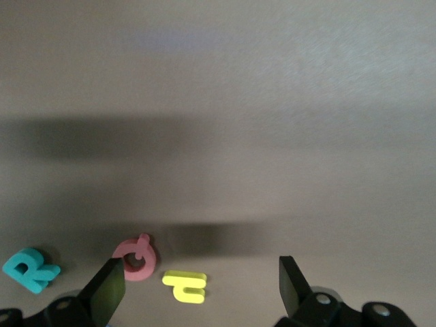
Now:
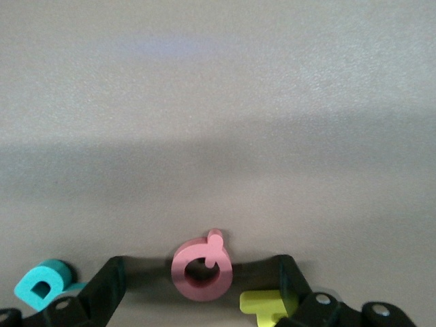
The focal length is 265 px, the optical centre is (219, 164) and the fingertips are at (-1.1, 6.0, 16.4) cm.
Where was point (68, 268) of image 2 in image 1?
[41, 254]
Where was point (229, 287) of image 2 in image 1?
[153, 271]
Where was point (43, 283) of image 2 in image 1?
[22, 264]
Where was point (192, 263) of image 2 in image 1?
[126, 255]
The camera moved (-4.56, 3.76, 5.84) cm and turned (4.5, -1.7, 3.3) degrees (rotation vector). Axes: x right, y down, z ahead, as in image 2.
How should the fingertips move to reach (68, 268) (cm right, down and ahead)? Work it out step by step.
In image 1: (41, 254)
Lens distortion: small, but the point shifts too little to triangulate reliably
Depth ≈ 14.5 cm
Right of the camera = (x - centre x) * depth / focal length = (68 - 219) * 14.5 / 265 = -8.3 cm
Down from the camera = (y - centre y) * depth / focal length = (268 - 164) * 14.5 / 265 = 5.7 cm
Offset = (right, down, depth) - fingertips = (-8.3, 5.7, 14.5) - (-1.1, 6.0, 16.4) = (-7.2, -0.3, -1.9) cm
Between the fingers? no
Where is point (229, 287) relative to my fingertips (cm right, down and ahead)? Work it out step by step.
In image 1: (153, 271)
Lens distortion: small
With the camera's turn undone = (153, 271) rotated by (-4.5, 1.7, -3.3) degrees = (166, 299)
Disparity in x = 166 - 229 = -63 px
Pixels from centre = 166 - 219 = -53 px
Depth = (focal length * move right - pixels from centre * move ahead) / disparity = (265 * (-4.56) - (-53) * 5.84) / (-63) = (-1208.4 - (-309.52)) / (-63) = -898.88 / (-63) = 14.3 cm
Right of the camera = (x - centre x) * depth / focal length = (229 - 219) * 14.3 / 265 = 0.5 cm
Down from the camera = (y - centre y) * depth / focal length = (287 - 164) * 14.3 / 265 = 6.6 cm
Offset = (right, down, depth) - fingertips = (0.5, 6.6, 14.3) - (-1.1, 6.0, 16.4) = (1.6, 0.6, -2.1) cm
Between the fingers? yes
